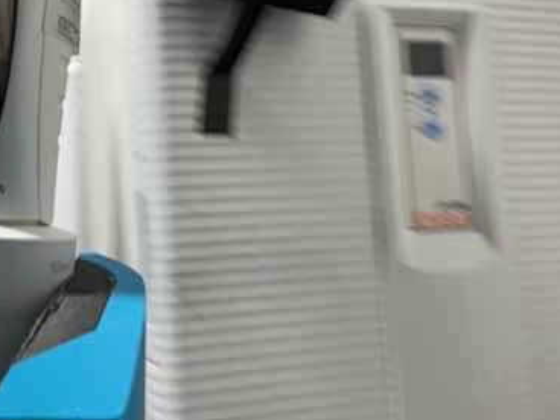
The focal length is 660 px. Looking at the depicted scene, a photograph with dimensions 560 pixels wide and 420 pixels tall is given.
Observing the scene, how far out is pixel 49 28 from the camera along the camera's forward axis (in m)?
0.115

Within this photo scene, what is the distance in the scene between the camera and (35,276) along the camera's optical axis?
0.360 ft

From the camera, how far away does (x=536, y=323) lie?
41.1 centimetres

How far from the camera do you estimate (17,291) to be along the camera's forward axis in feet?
0.356

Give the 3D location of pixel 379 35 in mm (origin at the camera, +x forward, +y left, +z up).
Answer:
(390, -56, 100)

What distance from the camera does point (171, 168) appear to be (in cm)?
34.1

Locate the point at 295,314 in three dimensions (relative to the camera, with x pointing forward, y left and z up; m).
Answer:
(0.356, -0.008, -0.056)

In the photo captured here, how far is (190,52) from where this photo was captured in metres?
0.347

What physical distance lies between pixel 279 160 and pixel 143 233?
0.084 m

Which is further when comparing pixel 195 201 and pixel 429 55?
pixel 429 55

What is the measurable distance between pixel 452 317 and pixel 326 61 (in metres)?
0.160

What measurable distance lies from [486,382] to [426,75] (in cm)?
17.9

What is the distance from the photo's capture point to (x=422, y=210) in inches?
15.38

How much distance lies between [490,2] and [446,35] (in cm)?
3.8

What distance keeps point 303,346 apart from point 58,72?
0.856 feet

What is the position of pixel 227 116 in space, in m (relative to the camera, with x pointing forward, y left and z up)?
(0.350, 0.028, 0.050)

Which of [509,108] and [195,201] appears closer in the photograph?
[195,201]

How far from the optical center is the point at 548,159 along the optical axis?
429mm

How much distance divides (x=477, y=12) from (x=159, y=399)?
291 millimetres

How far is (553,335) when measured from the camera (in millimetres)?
415
